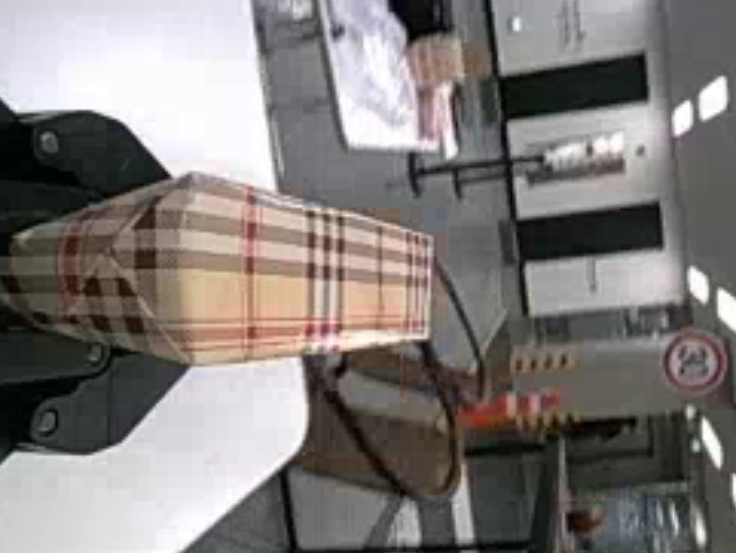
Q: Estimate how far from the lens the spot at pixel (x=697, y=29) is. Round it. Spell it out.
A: Seven hundred nineteen centimetres.
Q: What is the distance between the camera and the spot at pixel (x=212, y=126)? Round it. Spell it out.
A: Fifty-four centimetres.
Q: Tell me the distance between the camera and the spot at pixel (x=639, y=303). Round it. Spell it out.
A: Nine hundred ninety-eight centimetres.
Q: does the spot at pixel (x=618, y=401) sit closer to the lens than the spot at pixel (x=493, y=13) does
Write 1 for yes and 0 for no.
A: 1
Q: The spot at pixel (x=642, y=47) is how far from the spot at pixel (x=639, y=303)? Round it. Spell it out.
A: Three hundred ninety-three centimetres.
